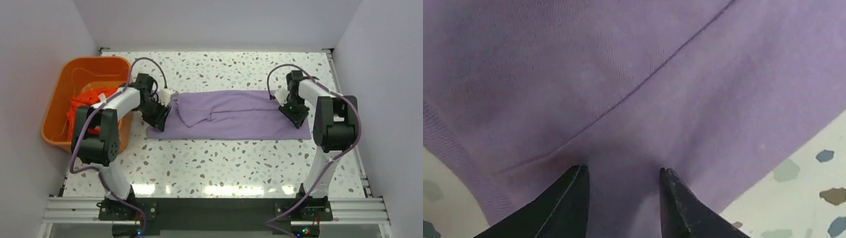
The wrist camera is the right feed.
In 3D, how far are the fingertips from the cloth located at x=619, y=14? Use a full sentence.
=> From the end effector fingertips to the cloth located at x=619, y=14 it is 5.8 centimeters.
